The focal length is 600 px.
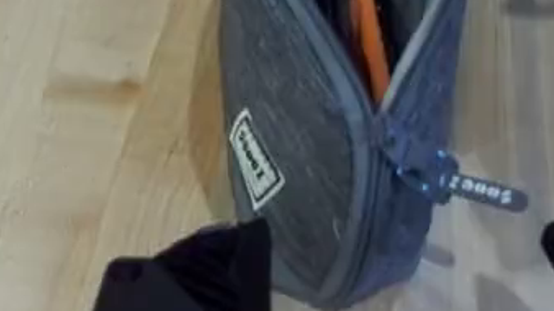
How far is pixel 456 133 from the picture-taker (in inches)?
11.98

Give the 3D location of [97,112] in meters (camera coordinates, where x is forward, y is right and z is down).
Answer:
(0.293, -0.088, -0.021)

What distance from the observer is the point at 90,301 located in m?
0.245

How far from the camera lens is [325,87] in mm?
198

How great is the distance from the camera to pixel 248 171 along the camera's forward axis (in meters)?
0.239

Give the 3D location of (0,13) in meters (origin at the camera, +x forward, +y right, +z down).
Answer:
(0.320, -0.146, -0.075)

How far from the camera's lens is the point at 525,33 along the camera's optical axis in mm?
344

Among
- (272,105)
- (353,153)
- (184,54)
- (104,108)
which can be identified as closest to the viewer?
(353,153)

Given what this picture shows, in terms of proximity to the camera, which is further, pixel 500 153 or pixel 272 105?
pixel 500 153

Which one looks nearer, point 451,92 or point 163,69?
point 451,92

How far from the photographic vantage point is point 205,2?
1.102ft

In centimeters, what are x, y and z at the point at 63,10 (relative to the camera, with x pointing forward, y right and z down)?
(32.5, -11.5, -7.8)

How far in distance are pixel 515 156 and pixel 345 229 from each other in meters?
0.139

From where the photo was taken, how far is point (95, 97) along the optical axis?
29.8cm

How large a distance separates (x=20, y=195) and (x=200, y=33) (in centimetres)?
12.5

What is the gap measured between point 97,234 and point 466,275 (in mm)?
165

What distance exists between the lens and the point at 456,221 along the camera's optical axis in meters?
0.278

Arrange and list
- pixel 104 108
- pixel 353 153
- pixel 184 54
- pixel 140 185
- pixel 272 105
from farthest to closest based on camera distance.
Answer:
1. pixel 184 54
2. pixel 104 108
3. pixel 140 185
4. pixel 272 105
5. pixel 353 153

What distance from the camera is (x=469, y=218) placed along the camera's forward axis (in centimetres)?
28.0

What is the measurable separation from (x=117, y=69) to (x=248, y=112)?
0.103 m

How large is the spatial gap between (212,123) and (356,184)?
0.117 m

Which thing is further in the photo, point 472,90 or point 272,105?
point 472,90

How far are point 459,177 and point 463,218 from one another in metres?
0.076
